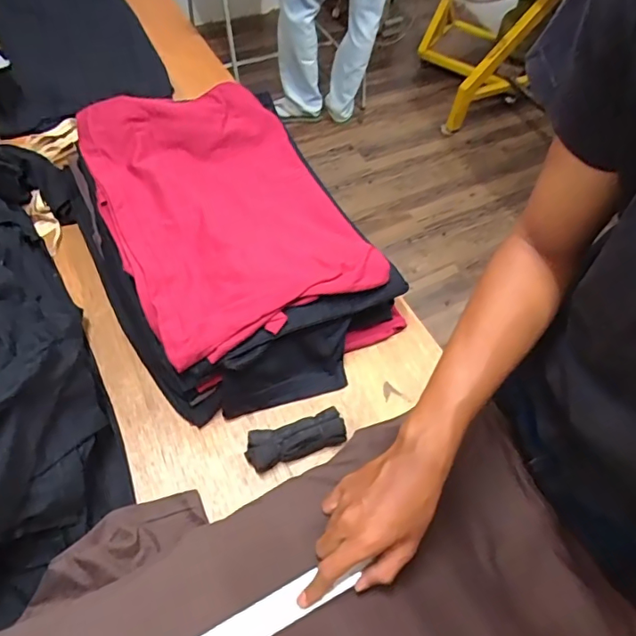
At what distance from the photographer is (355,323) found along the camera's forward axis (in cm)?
74.4

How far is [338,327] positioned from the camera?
680 mm

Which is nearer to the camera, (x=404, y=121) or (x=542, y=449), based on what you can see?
(x=542, y=449)

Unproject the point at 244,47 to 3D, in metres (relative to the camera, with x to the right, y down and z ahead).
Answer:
(-0.370, -1.364, 2.524)

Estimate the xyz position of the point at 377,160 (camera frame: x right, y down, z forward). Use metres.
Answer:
(0.260, -0.689, 2.187)

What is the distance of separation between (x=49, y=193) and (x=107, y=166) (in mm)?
119

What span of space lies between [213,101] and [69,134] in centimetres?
28.8

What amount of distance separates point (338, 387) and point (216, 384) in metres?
0.17

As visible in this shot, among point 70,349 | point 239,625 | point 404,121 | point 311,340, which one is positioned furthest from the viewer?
point 404,121

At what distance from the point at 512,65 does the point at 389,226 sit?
1.23 m

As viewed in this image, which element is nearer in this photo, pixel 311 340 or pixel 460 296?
pixel 311 340

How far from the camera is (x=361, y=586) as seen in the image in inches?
18.41

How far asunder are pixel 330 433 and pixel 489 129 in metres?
2.24

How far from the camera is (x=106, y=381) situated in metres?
0.69

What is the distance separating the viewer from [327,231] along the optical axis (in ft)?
2.57

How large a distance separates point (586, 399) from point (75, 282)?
2.306 ft

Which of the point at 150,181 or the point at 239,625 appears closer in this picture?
the point at 239,625

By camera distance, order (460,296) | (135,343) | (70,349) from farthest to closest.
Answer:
(460,296), (135,343), (70,349)

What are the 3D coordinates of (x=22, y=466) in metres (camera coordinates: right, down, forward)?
(-0.284, 0.143, 0.488)

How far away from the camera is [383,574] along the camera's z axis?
460 millimetres

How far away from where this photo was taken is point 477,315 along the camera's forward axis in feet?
1.57

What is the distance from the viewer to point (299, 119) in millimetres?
2256

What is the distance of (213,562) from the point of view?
0.50m
